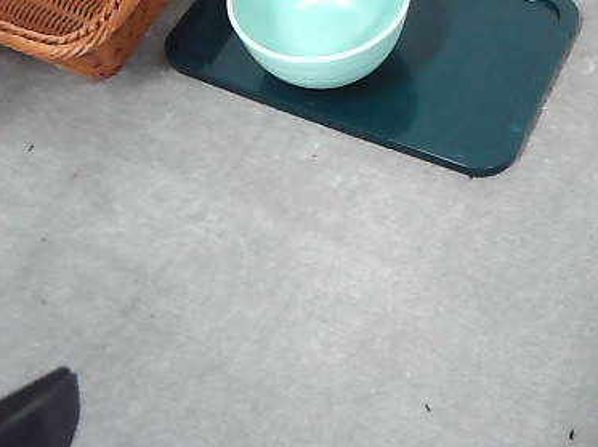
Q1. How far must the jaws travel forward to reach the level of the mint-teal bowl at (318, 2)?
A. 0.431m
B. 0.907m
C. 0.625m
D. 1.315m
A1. A. 0.431m

